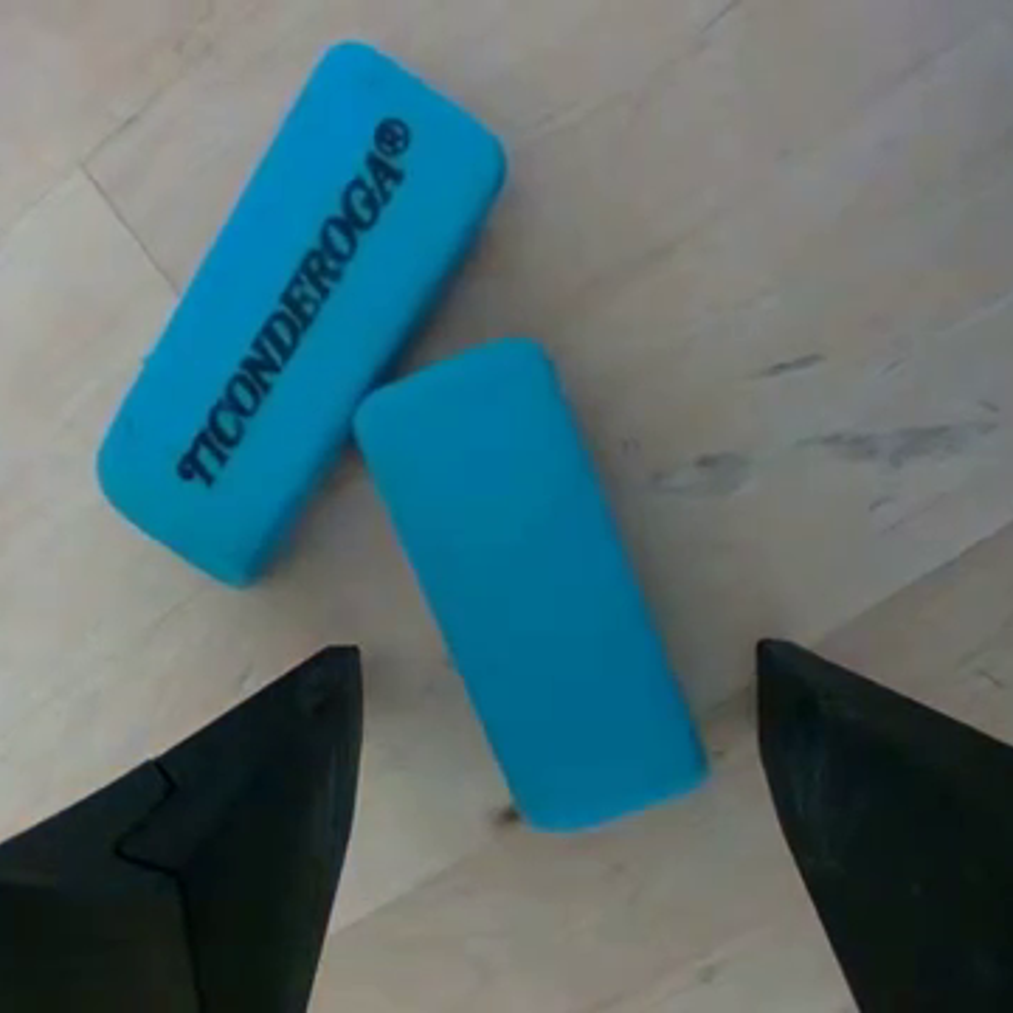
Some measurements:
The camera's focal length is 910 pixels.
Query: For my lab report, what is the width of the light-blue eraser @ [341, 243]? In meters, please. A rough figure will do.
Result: Around 0.02 m across.
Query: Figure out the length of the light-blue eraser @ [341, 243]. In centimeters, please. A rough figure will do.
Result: around 5 cm
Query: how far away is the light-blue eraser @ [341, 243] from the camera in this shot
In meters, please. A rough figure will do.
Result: Approximately 0.09 m.
